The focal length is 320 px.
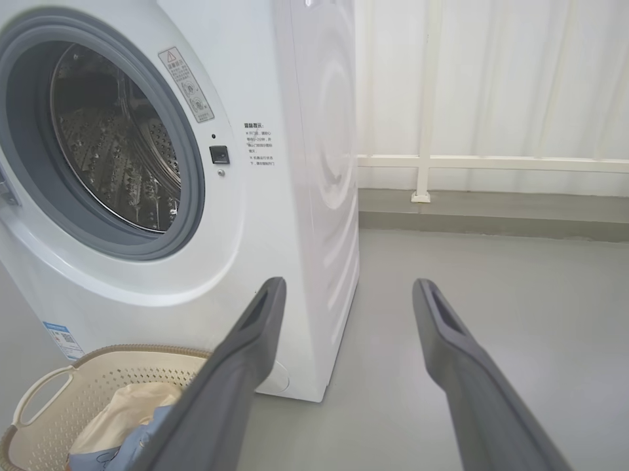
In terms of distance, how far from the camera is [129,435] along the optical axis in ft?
1.609

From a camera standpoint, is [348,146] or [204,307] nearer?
[204,307]

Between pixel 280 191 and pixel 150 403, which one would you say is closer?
pixel 280 191

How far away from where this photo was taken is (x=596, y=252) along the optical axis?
3.096 ft

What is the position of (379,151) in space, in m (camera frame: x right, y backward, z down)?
(0.262, -1.321, -0.341)

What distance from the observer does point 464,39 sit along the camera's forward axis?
1073 mm

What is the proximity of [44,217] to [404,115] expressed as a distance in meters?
1.121

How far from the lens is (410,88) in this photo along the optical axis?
3.901 feet

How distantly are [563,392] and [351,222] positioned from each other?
54.9 cm

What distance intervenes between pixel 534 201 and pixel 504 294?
566 millimetres

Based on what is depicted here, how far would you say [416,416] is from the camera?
54.8cm

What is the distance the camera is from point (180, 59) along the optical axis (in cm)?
37.9

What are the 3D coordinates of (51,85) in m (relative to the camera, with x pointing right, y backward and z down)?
(-0.404, -0.529, -0.231)

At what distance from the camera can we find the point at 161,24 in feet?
1.200

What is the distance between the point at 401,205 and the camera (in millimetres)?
1244

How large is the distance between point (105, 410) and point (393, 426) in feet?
1.547

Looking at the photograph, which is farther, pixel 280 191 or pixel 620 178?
pixel 620 178
